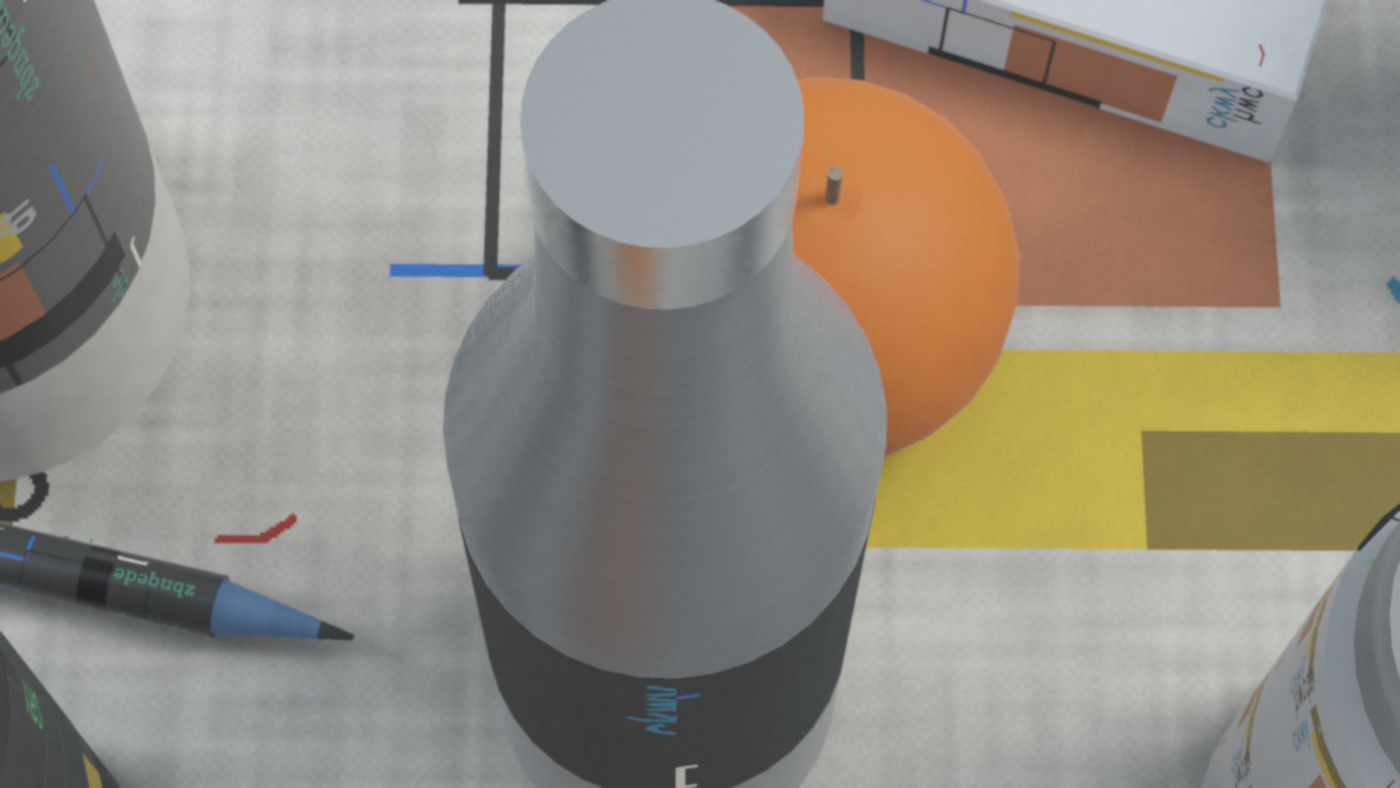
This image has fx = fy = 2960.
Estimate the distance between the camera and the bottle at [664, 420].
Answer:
35.4 centimetres or so.
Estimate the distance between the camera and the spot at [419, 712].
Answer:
52.7 centimetres or so.
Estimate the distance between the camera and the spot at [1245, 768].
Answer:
47.2 centimetres or so.
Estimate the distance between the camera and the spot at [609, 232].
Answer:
30.8 centimetres or so.
